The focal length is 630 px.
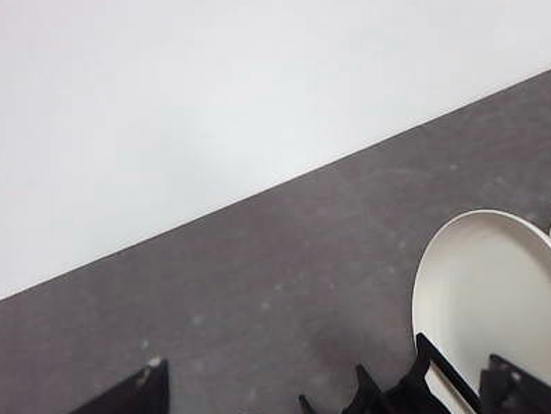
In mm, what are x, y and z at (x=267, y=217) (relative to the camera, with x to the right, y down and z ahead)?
(-11, 15, 879)

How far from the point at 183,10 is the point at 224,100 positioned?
0.410ft

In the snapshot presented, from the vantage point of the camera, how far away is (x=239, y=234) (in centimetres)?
86.5

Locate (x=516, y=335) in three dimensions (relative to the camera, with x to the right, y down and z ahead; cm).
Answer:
(19.8, 10.5, 50.0)

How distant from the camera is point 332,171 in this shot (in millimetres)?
935

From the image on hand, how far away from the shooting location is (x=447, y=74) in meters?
0.947

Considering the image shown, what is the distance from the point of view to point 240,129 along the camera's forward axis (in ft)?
2.875

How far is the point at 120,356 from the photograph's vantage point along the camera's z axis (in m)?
0.729

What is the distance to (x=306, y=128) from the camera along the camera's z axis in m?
0.912

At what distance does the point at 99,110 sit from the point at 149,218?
17.0 centimetres

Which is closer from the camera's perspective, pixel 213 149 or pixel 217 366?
pixel 217 366

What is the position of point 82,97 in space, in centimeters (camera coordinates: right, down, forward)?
(-22.7, -12.8, 78.2)

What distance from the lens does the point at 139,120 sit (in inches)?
32.29

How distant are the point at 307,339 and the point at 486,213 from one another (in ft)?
0.860

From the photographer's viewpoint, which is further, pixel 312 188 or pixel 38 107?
pixel 312 188

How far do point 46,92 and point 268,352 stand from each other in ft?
1.294

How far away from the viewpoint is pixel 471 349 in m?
0.546

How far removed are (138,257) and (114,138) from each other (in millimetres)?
166

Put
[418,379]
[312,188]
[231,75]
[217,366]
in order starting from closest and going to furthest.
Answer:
[418,379]
[217,366]
[231,75]
[312,188]

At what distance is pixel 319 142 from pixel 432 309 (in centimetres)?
40.8

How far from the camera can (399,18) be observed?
870 millimetres

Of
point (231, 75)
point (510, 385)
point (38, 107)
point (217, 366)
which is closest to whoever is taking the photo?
point (510, 385)

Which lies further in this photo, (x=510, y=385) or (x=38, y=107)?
(x=38, y=107)
